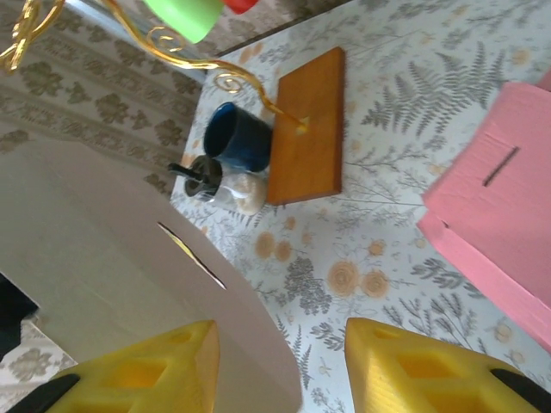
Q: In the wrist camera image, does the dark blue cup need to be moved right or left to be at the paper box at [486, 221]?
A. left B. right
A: B.
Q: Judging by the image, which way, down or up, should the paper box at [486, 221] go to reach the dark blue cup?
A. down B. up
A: B.
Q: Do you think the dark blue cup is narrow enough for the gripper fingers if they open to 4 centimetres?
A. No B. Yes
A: A.
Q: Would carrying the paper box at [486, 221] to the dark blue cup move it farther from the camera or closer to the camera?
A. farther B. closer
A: A.
